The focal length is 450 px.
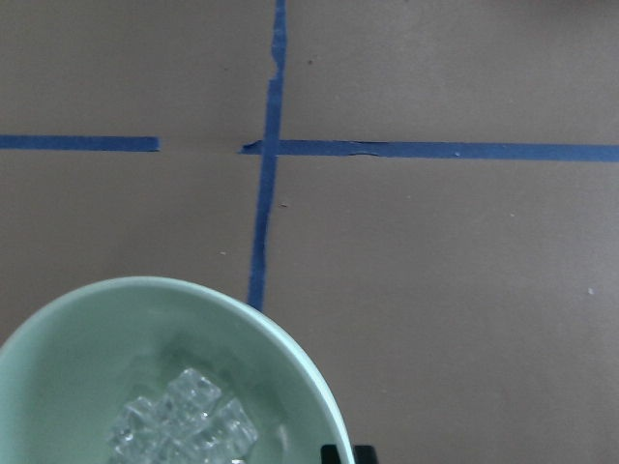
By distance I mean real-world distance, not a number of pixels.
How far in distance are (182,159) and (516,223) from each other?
8.13 inches

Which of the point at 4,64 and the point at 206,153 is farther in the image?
the point at 4,64

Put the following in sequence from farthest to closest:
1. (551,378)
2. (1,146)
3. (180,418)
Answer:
(1,146)
(551,378)
(180,418)

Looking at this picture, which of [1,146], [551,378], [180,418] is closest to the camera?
[180,418]

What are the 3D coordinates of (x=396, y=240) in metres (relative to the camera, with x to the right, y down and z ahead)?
(0.050, 0.006, 0.263)

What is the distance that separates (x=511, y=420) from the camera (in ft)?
0.785

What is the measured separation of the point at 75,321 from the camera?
7.25 inches

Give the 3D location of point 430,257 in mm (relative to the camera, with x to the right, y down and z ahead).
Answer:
(70, 16, 260)

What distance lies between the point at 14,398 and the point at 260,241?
0.465 feet

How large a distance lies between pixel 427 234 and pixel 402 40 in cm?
12.6

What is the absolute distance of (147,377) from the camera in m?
0.196

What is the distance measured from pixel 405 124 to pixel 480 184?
0.188ft

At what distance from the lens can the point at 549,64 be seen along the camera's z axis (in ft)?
0.895

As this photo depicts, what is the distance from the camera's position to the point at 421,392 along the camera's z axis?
0.247 m

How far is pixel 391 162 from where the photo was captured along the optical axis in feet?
0.890

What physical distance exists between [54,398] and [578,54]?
335mm

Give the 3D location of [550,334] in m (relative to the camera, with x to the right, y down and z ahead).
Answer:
(0.132, 0.058, 0.246)

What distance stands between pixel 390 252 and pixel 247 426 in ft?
0.406

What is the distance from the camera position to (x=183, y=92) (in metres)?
0.292

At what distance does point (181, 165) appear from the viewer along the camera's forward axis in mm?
283

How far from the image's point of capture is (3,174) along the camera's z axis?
0.293 meters

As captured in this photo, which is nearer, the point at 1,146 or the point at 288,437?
the point at 288,437

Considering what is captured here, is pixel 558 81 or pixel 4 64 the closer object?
pixel 558 81
